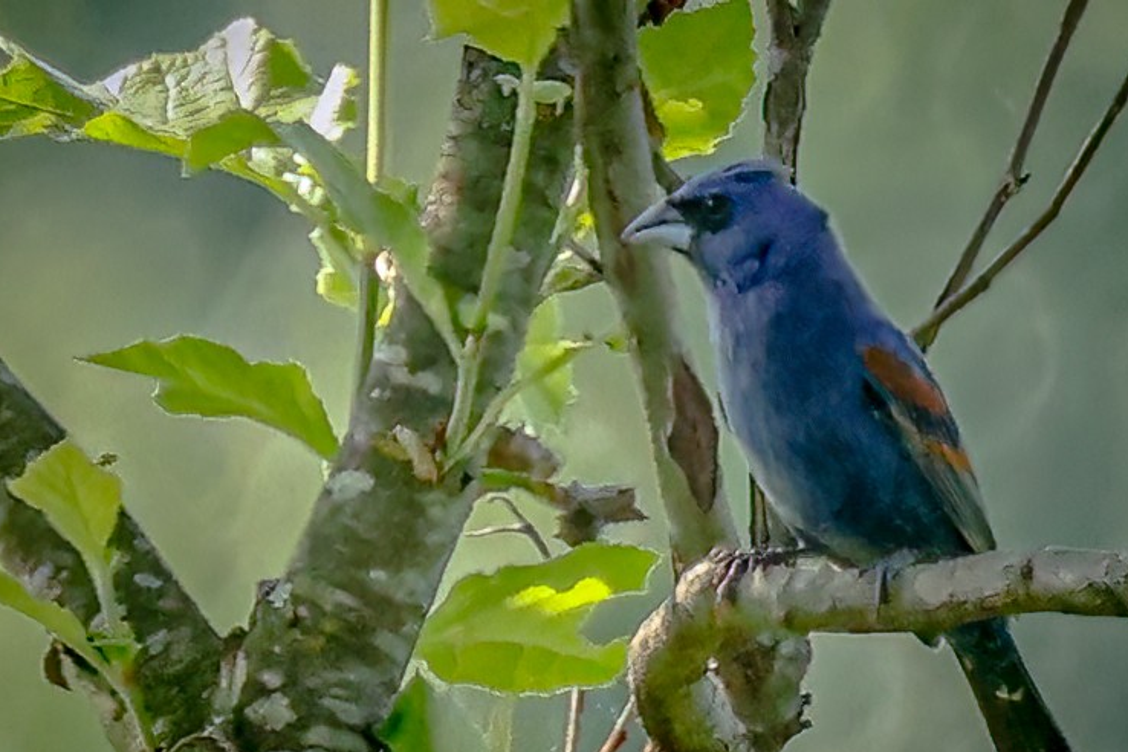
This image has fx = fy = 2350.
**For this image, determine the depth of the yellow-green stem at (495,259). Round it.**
Approximately 45 cm.

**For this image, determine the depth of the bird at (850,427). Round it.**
Approximately 52 cm.

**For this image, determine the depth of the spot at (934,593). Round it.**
Approximately 38 cm.

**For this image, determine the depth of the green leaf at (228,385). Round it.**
Approximately 45 cm.

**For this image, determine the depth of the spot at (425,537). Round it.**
Approximately 47 cm.

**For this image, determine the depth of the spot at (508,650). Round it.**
Approximately 47 cm.

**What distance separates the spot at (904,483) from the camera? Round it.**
Approximately 52 cm.

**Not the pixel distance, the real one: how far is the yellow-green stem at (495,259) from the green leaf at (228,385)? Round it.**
Approximately 6 cm.

